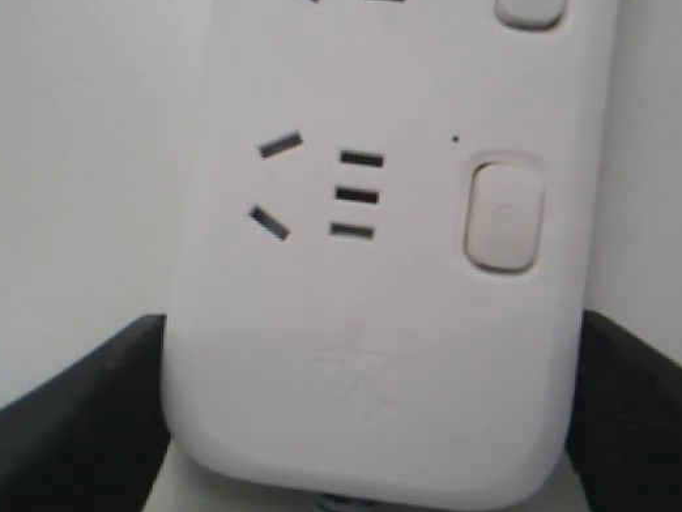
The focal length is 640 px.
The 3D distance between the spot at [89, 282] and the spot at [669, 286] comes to 5.0 inches.
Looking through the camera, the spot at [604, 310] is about 5.6 inches away.
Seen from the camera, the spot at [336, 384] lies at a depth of 4.3 inches.
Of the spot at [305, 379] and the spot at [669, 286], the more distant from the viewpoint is the spot at [669, 286].
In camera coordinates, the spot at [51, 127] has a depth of 5.7 inches.
